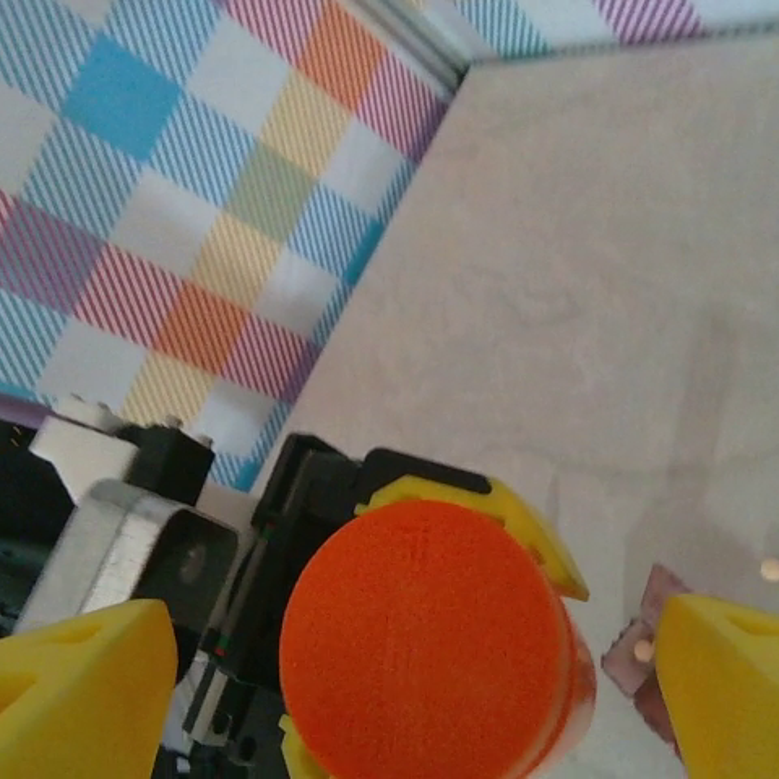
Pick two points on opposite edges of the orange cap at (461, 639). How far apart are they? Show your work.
Real size ≈ 5.0 cm
Endpoints: (281, 639), (572, 639)
Size in pixels = 572 - 281 = 291 px
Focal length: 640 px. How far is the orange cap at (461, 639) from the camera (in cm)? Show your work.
Distance from the camera = focal length * real size / size in pixels = 640 * 5.0 / 291 = 11.0 cm
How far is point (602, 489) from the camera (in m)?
0.43
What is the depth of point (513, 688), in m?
0.10
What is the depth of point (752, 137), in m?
0.44
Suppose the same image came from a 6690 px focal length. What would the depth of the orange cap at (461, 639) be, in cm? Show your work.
Distance from the camera = focal length * real size / size in pixels = 6690 * 5.0 / 291 = 114.9 cm
